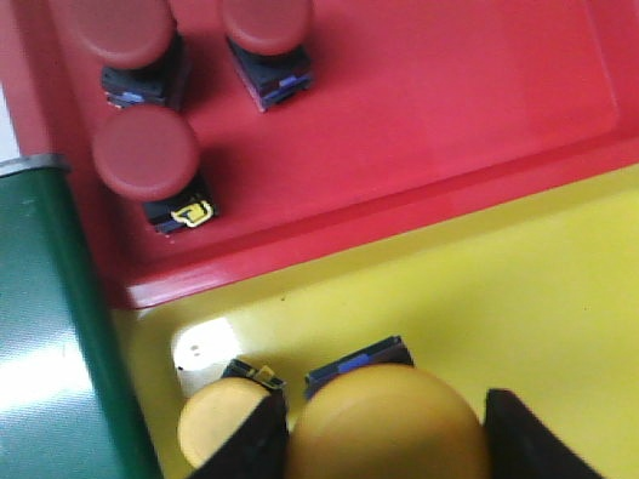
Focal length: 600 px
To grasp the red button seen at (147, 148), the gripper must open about four centimetres.
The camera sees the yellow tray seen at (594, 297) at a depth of thirty-four centimetres.
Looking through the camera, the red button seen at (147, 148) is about twenty-three centimetres away.
